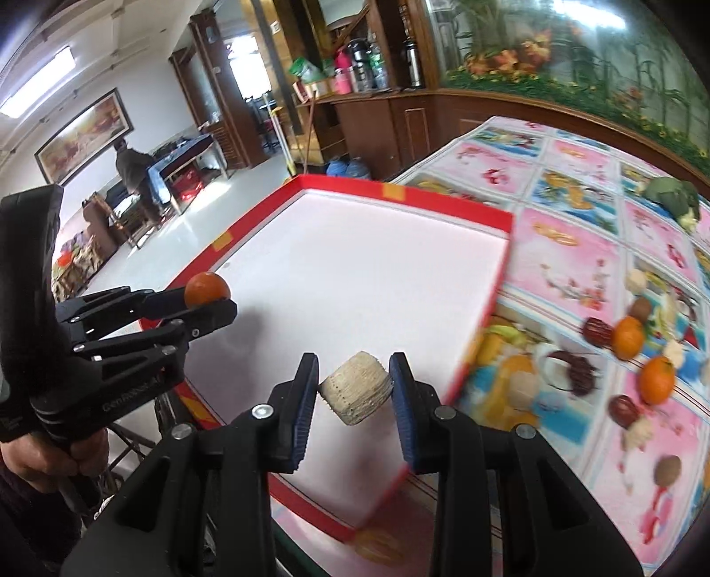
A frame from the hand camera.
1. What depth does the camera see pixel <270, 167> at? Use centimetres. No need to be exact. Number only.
302
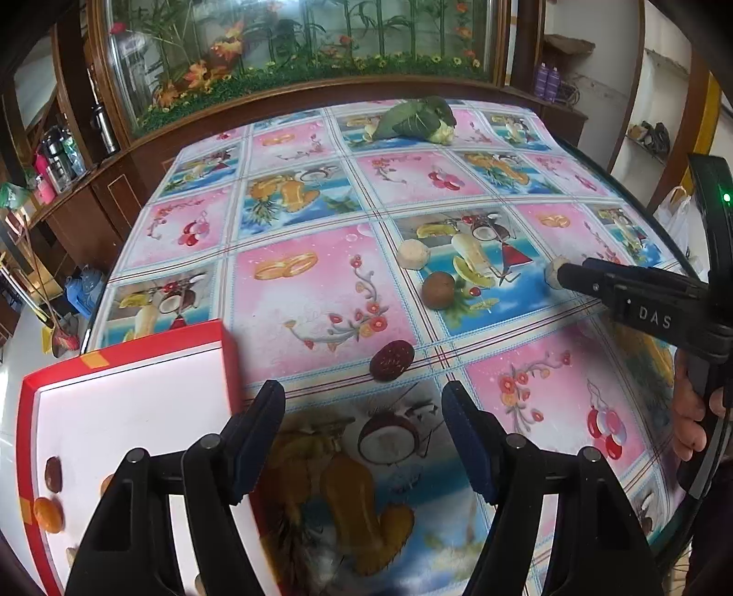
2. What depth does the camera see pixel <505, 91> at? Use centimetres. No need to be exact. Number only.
95
